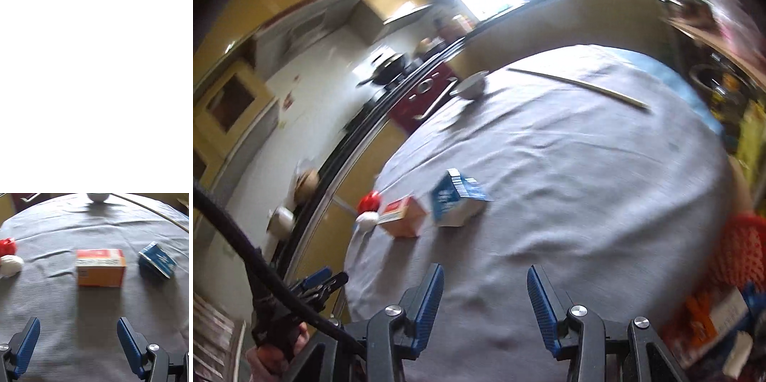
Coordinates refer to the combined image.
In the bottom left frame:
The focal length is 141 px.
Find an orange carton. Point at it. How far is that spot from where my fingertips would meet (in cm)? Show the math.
Where the fingertips would meet: at (76, 319), depth ≈ 13.1 cm
Orange carton: at (100, 267), depth ≈ 22.1 cm
Ahead = object depth - fingertip depth = 22.1 - 13.1 = 9.0 cm
Right of the fingertips ≈ 3.7 cm
Down from the fingertips ≈ -5.8 cm
Distance = sqrt(ahead^2 + right^2 + down^2) = sqrt(9.0^2 + 3.7^2 + (-5.8)^2) = 11.3 cm
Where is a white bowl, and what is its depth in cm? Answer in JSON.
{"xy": [97, 193], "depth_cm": 47.1}
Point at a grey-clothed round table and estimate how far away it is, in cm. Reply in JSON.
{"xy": [100, 320], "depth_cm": 20.9}
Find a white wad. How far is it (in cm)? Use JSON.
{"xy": [11, 265], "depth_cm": 26.9}
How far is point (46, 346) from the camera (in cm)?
18.9
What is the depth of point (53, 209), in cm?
51.2
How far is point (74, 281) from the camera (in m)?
0.264
